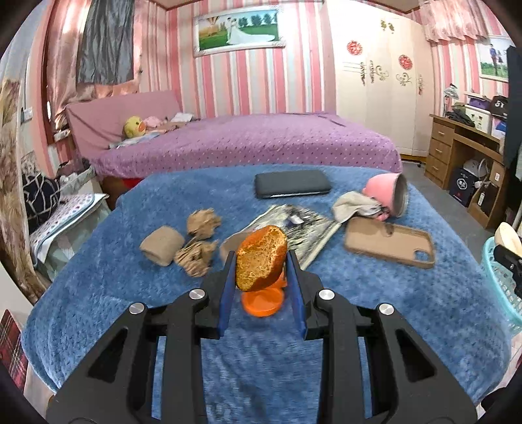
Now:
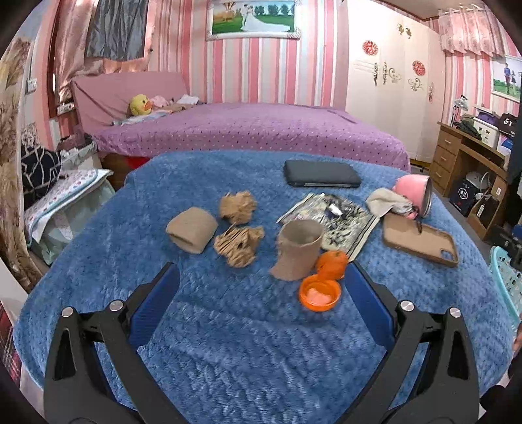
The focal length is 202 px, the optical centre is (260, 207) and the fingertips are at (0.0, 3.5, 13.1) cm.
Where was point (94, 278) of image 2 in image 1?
[86, 288]
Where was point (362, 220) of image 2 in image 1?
[319, 227]
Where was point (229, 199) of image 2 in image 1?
[194, 217]
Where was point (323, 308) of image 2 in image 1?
[264, 313]
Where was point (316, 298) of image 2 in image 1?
[260, 304]
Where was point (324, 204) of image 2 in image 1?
[284, 214]
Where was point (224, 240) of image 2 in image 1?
[182, 253]
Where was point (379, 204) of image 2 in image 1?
[345, 209]
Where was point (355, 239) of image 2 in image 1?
[308, 247]
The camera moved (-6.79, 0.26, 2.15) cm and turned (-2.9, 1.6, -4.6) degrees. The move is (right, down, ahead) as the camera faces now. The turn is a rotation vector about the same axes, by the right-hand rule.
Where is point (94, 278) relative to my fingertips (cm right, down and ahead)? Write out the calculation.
In image 1: (86, 288)
Lens distortion: too large to triangulate
Depth by eye ≈ 16.9 cm
Right of the camera ≈ -19.9 cm
Down from the camera ≈ 8.4 cm
From the fingertips = (right, down, depth) - fingertips = (-19.9, 8.4, 16.9) - (0.0, 3.5, 13.1) = (-19.9, 4.9, 3.8) cm
Between the fingers? no
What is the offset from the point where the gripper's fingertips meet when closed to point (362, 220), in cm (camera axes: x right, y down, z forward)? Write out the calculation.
In image 1: (319, 227)
Lens distortion: too large to triangulate
Depth by eye ≈ 25.2 cm
Right of the camera ≈ 13.9 cm
Down from the camera ≈ 1.8 cm
From the fingertips = (right, down, depth) - fingertips = (13.9, 1.8, 25.2) - (0.0, 3.5, 13.1) = (13.9, -1.7, 12.1) cm
Between the fingers? no
